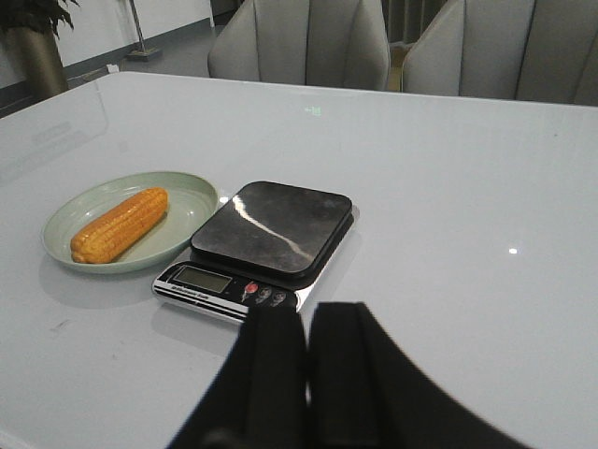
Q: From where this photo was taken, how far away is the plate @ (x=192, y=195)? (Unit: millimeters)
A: about 593 millimeters
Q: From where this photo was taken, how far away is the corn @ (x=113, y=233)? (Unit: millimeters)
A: about 488 millimeters
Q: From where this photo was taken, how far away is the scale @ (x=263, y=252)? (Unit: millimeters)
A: about 440 millimeters
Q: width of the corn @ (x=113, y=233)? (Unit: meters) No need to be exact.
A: about 0.05 meters
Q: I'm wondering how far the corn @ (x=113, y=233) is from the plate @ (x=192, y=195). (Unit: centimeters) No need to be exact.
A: about 13 centimeters
